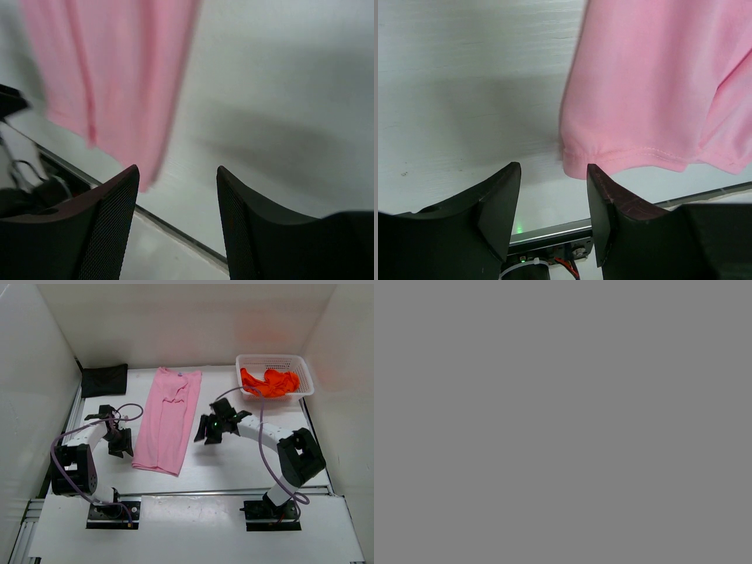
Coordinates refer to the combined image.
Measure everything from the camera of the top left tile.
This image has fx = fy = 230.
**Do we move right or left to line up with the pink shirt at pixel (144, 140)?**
Hmm, left.

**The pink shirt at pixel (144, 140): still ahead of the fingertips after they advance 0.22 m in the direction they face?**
No.

